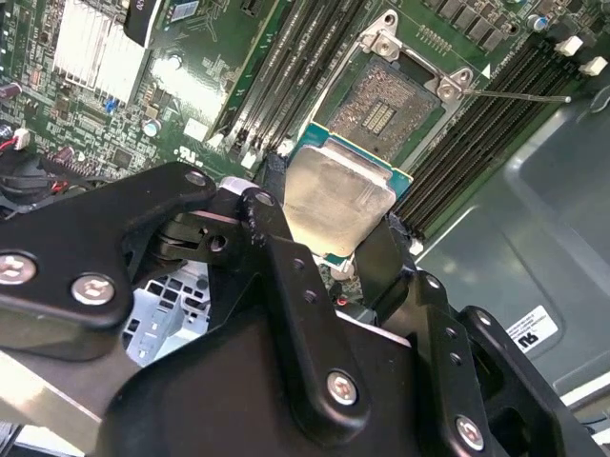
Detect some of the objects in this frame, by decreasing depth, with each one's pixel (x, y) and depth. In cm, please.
- black memory slot: [478, 141]; 24.1 cm
- metal CPU socket: [383, 107]; 23.0 cm
- green motherboard: [216, 87]; 22.8 cm
- black memory slot: [333, 40]; 21.1 cm
- silver heatsink: [93, 51]; 21.0 cm

